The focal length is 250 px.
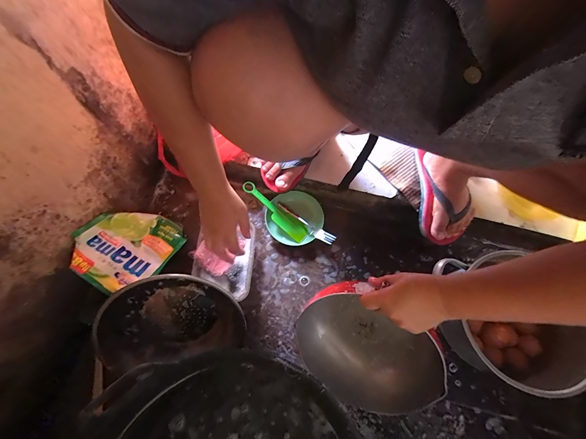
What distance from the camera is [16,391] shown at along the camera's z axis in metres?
0.402

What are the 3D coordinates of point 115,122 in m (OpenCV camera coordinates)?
(-0.334, -0.182, 0.472)

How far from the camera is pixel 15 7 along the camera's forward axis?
0.299 meters

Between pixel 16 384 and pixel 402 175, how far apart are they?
2.694ft

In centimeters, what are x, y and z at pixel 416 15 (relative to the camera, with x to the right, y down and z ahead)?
(7.0, -11.6, 14.3)

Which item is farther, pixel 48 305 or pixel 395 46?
pixel 48 305

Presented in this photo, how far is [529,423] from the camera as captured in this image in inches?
20.20

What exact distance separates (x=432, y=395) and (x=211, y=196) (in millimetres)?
485

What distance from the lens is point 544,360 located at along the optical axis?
1.656ft

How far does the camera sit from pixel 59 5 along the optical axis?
345 mm

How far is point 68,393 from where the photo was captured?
1.579ft

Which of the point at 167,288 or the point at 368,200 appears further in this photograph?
the point at 368,200

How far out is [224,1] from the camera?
0.620ft

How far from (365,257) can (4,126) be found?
64.2 cm

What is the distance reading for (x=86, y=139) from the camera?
427mm

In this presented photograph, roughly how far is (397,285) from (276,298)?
0.290m

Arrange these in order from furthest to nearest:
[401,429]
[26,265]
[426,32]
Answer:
[401,429] > [26,265] > [426,32]

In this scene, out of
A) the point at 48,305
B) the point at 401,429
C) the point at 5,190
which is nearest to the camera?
the point at 5,190

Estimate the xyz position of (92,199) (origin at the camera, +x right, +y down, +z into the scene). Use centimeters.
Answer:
(-37.1, -3.7, 46.6)

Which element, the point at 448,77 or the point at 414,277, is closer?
the point at 448,77

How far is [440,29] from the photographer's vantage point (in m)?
0.149

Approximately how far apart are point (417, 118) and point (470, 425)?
625 millimetres

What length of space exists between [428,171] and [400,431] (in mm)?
538
